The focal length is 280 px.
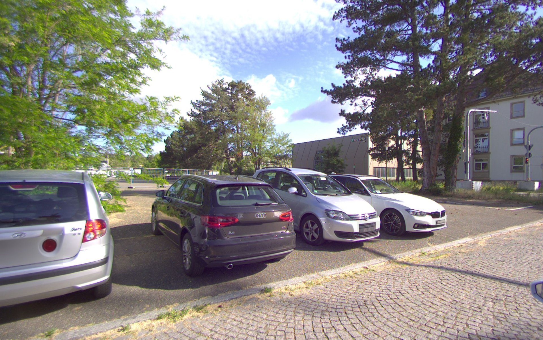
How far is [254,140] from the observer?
142 feet

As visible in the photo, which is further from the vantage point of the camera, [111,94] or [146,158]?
[146,158]

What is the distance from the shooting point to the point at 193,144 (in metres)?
46.1

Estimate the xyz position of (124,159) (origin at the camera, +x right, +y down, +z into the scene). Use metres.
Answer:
(-5.52, -0.45, 10.32)

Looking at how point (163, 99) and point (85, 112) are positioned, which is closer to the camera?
point (85, 112)

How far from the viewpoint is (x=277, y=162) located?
4855 cm

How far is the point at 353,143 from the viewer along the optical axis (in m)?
61.5

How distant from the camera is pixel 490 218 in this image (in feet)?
31.8

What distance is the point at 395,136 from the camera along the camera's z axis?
41.3 metres

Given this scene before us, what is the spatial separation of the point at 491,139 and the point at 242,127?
120 feet

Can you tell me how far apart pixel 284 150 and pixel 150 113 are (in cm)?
3464

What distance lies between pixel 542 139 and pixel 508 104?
606cm

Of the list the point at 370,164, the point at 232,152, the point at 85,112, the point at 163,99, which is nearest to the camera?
the point at 85,112

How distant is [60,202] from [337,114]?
15.7m

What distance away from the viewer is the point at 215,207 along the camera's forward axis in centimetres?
383

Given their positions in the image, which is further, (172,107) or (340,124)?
(340,124)

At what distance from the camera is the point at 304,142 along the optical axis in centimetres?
7578

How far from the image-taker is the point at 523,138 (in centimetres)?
3685

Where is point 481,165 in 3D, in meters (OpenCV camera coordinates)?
(33.35, -1.03, 44.58)

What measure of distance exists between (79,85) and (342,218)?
22.1ft

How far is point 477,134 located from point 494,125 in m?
4.37

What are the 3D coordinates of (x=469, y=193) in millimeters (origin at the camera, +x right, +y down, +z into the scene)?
(12257, 1298, 17460)

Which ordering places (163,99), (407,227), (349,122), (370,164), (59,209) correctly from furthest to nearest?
(370,164)
(349,122)
(163,99)
(407,227)
(59,209)
